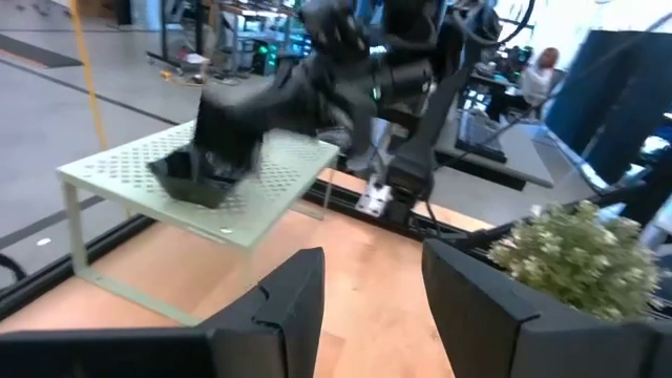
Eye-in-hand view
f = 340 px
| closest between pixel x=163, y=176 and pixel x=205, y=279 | pixel x=163, y=176 |
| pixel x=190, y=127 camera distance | 52 cm |
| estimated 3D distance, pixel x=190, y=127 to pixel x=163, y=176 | 21 cm |
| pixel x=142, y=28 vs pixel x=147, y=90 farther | pixel x=142, y=28 |
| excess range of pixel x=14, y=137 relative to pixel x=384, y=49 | 186 cm |
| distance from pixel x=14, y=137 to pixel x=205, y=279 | 261 cm |
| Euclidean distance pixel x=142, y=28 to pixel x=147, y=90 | 199 cm |
